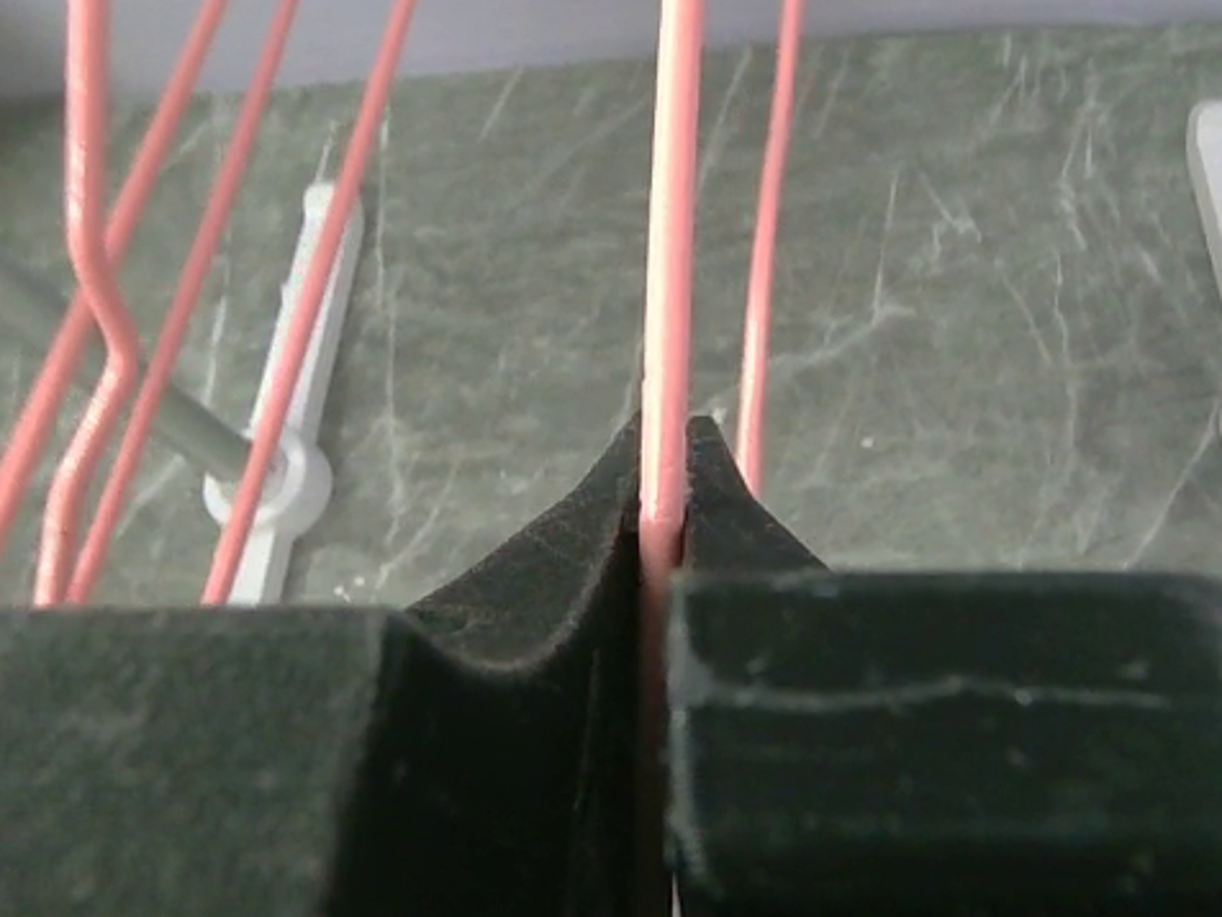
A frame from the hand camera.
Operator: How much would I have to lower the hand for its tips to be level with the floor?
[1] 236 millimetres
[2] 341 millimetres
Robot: [2] 341 millimetres
